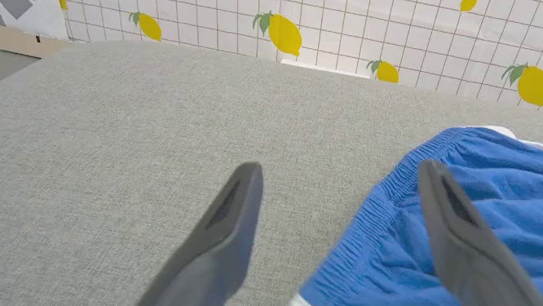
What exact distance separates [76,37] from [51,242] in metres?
1.012

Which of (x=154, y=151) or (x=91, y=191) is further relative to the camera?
(x=154, y=151)

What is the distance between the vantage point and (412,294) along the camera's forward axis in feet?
0.562

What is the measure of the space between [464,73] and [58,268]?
878mm

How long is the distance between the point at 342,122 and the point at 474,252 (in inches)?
10.44

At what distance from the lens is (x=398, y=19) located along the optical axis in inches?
32.99

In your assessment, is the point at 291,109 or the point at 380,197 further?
the point at 291,109

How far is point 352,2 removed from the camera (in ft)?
2.767

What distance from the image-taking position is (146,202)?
253 mm

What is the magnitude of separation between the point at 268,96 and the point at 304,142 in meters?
0.079

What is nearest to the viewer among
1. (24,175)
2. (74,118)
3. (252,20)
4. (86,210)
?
(86,210)

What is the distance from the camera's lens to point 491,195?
0.745ft

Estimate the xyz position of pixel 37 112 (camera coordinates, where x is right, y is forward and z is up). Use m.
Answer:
(-0.184, 0.337, 0.033)

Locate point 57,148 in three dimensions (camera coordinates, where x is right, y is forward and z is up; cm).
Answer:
(-14.8, 29.7, 0.4)

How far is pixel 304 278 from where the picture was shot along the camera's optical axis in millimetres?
210

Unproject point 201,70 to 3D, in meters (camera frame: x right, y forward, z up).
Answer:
(-0.069, 0.411, 0.084)

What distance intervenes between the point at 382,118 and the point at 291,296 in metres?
0.196

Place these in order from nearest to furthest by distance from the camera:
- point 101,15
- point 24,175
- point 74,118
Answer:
point 24,175, point 74,118, point 101,15

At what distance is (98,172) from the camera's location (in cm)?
27.5

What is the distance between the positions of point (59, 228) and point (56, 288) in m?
0.041

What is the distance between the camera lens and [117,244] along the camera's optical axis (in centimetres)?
22.8

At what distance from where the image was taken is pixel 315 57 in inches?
36.80

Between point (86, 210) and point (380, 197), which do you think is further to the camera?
point (86, 210)
